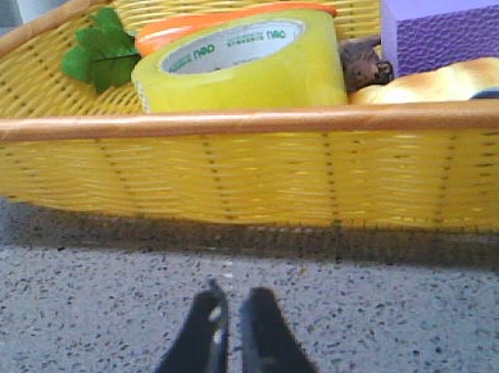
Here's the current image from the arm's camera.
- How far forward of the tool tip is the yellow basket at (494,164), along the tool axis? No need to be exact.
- Approximately 4 in.
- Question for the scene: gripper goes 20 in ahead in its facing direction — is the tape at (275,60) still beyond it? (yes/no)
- no
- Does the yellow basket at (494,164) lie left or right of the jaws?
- The answer is right.
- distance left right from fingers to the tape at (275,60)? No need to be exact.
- It's 1 in to the right.
